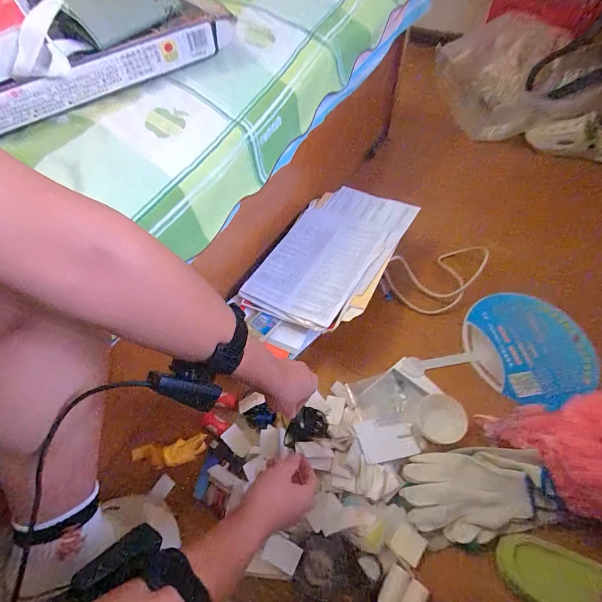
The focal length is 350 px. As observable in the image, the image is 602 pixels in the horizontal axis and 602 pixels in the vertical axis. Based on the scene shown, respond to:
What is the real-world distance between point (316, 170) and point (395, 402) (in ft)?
2.588

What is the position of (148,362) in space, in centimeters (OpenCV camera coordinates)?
(-29.6, 11.8, 67.6)

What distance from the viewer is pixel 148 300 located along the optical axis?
0.269 meters

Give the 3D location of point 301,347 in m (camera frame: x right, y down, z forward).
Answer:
(0.002, 0.094, 0.697)

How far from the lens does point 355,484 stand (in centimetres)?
56.8

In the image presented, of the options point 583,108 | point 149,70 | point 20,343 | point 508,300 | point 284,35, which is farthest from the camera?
point 583,108

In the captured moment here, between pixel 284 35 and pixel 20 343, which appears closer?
pixel 20 343

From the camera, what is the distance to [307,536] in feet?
1.812

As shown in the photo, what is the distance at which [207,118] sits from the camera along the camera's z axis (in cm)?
52.3

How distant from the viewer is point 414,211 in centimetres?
81.5

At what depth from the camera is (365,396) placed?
692mm

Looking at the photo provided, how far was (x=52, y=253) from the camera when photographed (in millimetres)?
219

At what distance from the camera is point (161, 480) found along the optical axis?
62.7cm

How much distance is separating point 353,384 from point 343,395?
0.033 m

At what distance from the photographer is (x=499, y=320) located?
0.770m

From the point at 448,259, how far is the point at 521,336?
0.810 ft

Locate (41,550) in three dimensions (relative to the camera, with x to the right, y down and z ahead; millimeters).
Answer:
(-305, 293, 410)

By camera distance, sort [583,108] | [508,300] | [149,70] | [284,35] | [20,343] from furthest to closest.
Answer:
[583,108] → [508,300] → [284,35] → [149,70] → [20,343]

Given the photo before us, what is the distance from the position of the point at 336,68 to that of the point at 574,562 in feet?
2.982

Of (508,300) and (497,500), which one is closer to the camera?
(497,500)

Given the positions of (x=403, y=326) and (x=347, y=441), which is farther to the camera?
(x=403, y=326)

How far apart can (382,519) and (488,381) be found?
1.104 feet

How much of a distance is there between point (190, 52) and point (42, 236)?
0.499 m
